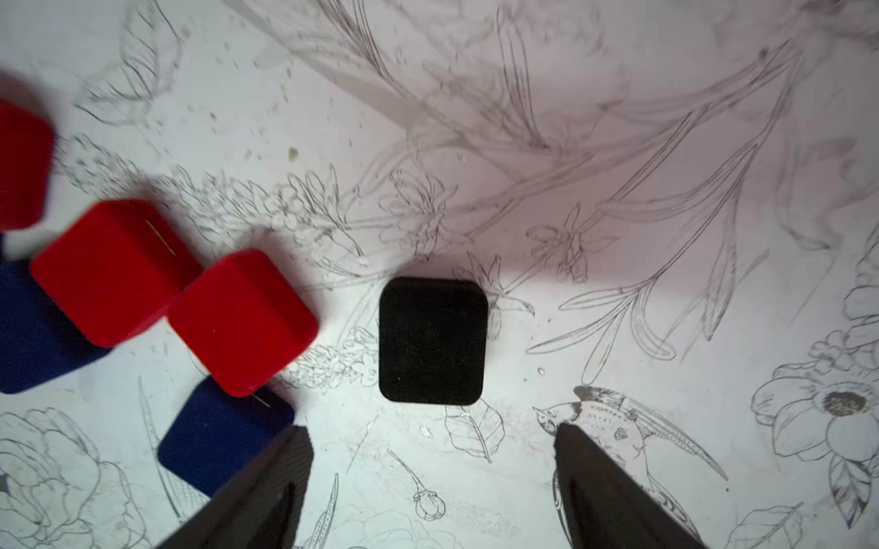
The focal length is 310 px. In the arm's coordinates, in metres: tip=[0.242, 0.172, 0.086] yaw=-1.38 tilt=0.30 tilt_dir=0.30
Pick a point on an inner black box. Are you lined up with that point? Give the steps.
Inner black box: pixel (431, 311)
Going straight down, the gripper lands at: (437, 358)
Offset right in the picture ≈ -0.003 m
Offset up in the picture ≈ 0.023 m
Picture right, in the arm's axes = (cos(yaw), sin(yaw)) = (cos(-1.38), sin(-1.38)) = (0.190, -0.982)
Picture up, in the arm's axes = (-sin(yaw), cos(yaw)) = (0.982, 0.190)
Move = offset right * picture right + offset up * picture up = -0.003 * (0.190, -0.982) + 0.023 * (0.982, 0.190) = (0.022, 0.007) m
Goal = tip + move = (0.242, 0.172) + (0.022, 0.007) = (0.264, 0.179) m
Length of the move = sqrt(0.022^2 + 0.007^2) = 0.023 m
Lined up (within 0.02 m)? 0.023 >= 0.02, so no
